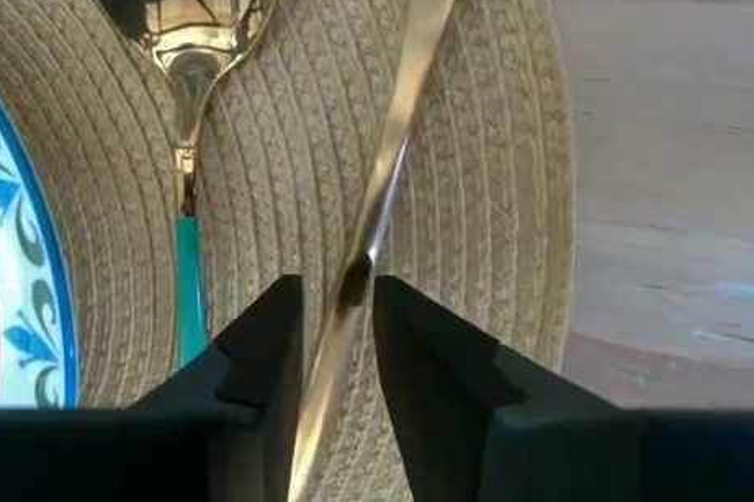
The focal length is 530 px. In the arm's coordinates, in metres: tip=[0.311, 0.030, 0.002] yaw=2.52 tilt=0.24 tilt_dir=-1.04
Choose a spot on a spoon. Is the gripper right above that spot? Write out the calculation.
Spoon: at (182, 61)
Going straight down, the gripper lands at: (350, 293)
Gap right in the picture ~ -0.034 m
Gap up in the picture ~ 0.047 m
Picture right, in the arm's axes = (cos(yaw), sin(yaw)) = (cos(2.52), sin(2.52)) = (-0.813, 0.582)
Picture up, in the arm's axes = (-sin(yaw), cos(yaw)) = (-0.582, -0.813)
Move = gap right * picture right + gap up * picture up = -0.034 * (-0.813, 0.582) + 0.047 * (-0.582, -0.813) = (0.000, -0.058) m
New position = tip + move = (0.311, 0.030) + (0.000, -0.058) = (0.311, -0.028) m
Distance to move = sqrt(0.000**2 + (-0.058)**2) = 0.058 m
Lined up (within 0.02 m)? 0.058 >= 0.02, so no
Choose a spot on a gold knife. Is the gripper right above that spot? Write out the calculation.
Gold knife: at (409, 94)
Going straight down, the gripper lands at: (350, 293)
Gap right in the picture ~ 0.010 m
Gap up in the picture ~ 0.041 m
Picture right, in the arm's axes = (cos(yaw), sin(yaw)) = (cos(2.52), sin(2.52)) = (-0.813, 0.582)
Picture up, in the arm's axes = (-sin(yaw), cos(yaw)) = (-0.582, -0.813)
Move = gap right * picture right + gap up * picture up = 0.010 * (-0.813, 0.582) + 0.041 * (-0.582, -0.813) = (-0.032, -0.028) m
New position = tip + move = (0.311, 0.030) + (-0.032, -0.028) = (0.279, 0.002) m
Distance to move = sqrt((-0.032)**2 + (-0.028)**2) = 0.043 m
Lined up (within 0.02 m)? 0.043 >= 0.02, so no
